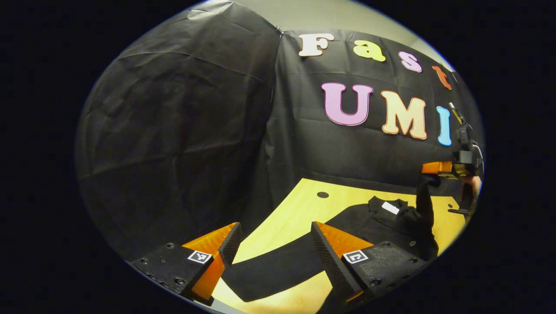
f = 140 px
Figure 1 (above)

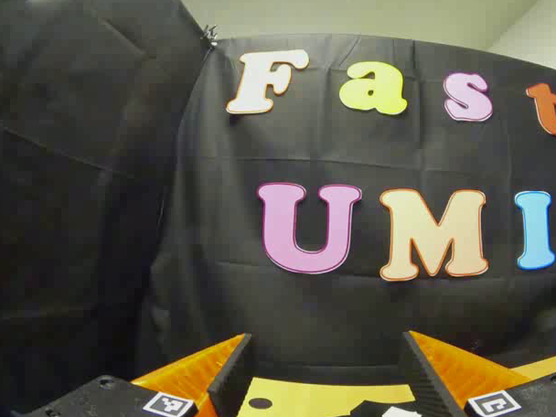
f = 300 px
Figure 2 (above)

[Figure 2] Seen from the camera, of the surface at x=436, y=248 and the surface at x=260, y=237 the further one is the surface at x=260, y=237.
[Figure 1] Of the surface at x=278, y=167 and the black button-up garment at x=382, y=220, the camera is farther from the surface at x=278, y=167.
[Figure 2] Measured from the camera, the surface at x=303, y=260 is 31 inches away.
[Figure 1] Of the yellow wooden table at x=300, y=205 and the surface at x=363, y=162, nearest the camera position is the yellow wooden table at x=300, y=205.
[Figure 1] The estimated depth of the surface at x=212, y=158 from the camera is 18 inches.
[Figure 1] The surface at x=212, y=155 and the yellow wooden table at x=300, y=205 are 15 inches apart.
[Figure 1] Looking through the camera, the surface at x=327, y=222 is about 14 inches away.
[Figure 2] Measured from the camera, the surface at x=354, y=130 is 33 inches away.
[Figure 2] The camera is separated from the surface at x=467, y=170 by 28 inches.
